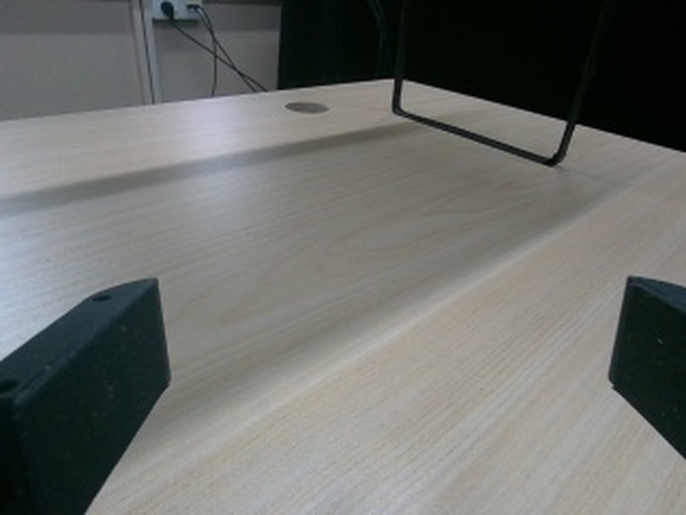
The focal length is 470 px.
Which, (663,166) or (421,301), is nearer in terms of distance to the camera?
(421,301)

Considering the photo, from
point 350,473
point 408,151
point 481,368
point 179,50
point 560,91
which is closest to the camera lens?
point 350,473

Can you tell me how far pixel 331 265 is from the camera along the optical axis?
0.829 ft

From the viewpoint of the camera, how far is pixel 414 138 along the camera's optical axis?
47.4 cm

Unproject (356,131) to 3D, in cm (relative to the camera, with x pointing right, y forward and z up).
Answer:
(1.4, 47.3, 12.8)

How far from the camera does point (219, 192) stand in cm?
32.5

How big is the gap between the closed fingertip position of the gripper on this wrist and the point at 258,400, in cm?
8.6

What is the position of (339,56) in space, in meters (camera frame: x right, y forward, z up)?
(-0.009, 1.427, 0.618)

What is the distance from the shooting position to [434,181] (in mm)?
371

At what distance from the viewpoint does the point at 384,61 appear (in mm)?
1384

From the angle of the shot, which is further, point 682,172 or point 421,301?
point 682,172

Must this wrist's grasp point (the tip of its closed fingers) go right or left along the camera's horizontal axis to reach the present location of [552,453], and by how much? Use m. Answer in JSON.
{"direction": "right", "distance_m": 0.061}

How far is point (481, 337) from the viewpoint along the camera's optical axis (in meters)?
0.210

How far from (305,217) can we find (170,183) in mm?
107

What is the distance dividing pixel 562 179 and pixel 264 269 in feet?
0.963

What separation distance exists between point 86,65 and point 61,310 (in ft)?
4.808

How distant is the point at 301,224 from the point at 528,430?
0.578 feet

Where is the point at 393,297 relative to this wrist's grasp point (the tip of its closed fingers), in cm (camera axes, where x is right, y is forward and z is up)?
(1.3, 11.9, -1.3)

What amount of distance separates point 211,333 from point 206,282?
0.131 ft

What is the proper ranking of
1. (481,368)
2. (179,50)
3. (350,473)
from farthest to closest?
(179,50) > (481,368) > (350,473)

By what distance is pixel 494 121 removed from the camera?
0.561 metres

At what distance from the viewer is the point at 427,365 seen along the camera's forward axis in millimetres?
192

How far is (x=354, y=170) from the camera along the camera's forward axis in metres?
0.379

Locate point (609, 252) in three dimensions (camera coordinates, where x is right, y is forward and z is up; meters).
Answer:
(0.170, 0.292, 0.003)

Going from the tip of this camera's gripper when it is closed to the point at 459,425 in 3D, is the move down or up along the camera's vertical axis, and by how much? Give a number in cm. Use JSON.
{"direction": "down", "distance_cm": 5.4}

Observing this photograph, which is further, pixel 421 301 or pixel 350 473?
pixel 421 301

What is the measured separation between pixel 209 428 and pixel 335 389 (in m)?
0.047
